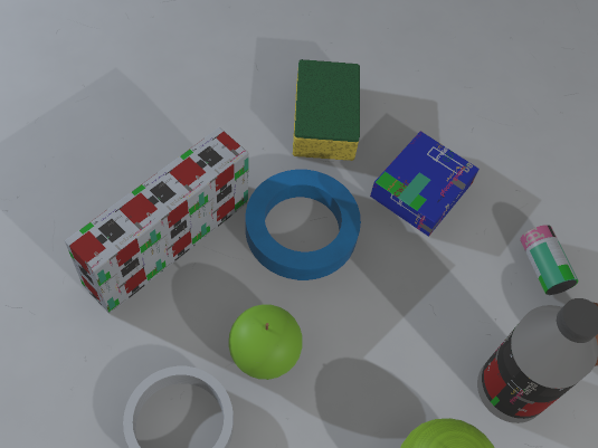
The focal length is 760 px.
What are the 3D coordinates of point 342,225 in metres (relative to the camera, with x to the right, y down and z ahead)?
(0.042, 0.001, 0.746)

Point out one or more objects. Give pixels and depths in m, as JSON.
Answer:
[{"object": "bottle", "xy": [541, 360], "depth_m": 0.582}, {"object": "battery", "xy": [549, 259], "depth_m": 0.735}, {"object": "box", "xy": [424, 182], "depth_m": 0.771}]

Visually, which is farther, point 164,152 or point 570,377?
point 164,152

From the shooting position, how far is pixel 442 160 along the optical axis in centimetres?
78.6

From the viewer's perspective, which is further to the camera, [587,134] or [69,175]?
[587,134]

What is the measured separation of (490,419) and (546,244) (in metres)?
0.178

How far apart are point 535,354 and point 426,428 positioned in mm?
106

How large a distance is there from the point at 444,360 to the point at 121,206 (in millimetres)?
325

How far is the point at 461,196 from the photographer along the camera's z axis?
2.606ft

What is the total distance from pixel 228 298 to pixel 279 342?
3.86 inches

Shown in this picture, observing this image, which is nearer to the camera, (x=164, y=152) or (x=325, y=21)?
(x=164, y=152)

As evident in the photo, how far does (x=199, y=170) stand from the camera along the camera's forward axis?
687mm

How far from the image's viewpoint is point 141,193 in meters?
0.671

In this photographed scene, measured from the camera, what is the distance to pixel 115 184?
2.556 ft

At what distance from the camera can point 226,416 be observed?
0.646 metres

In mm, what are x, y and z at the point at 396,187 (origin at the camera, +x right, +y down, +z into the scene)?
(97, -37, 766)

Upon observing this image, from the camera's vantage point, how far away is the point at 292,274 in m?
0.731

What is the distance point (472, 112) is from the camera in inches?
33.80
